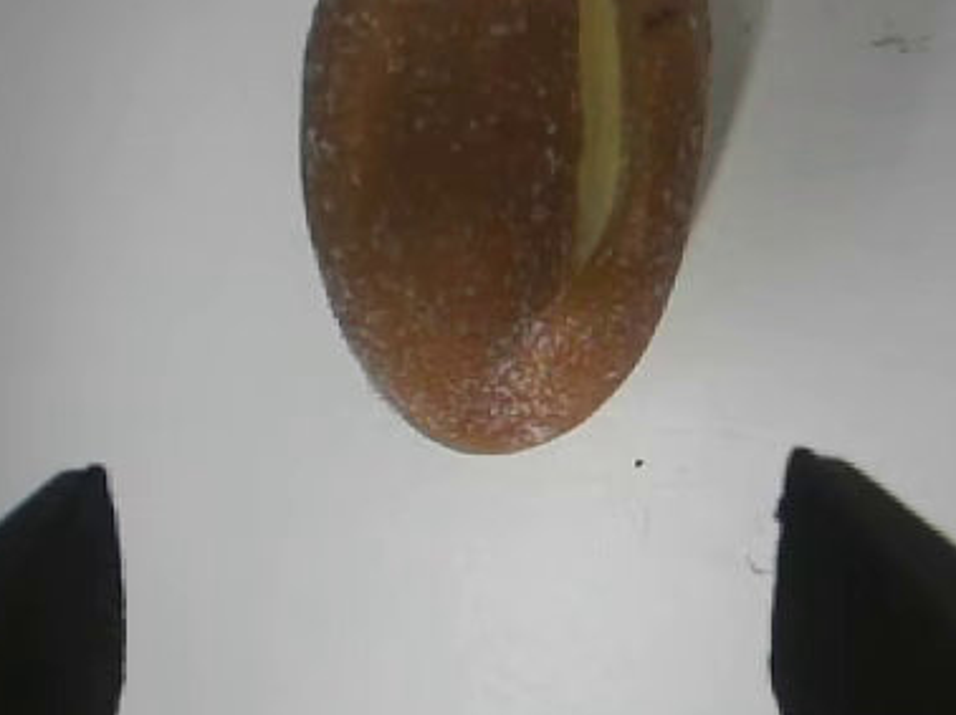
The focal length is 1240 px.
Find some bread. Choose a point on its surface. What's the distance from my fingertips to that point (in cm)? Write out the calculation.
Where the fingertips would meet: pixel (444, 550), depth ~ 12.1 cm
Bread: pixel (507, 84), depth ~ 17.2 cm
Ahead = object depth - fingertip depth = 17.2 - 12.1 = 5.1 cm
Right of the fingertips ~ 0.8 cm
Down from the fingertips ~ -5.4 cm
Straight-line distance = sqrt(ahead**2 + right**2 + down**2) = sqrt(5.1**2 + 0.8**2 + (-5.4)**2) = 7.5 cm
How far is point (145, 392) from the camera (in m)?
0.260
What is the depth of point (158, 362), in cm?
25.9
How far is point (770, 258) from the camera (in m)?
0.226
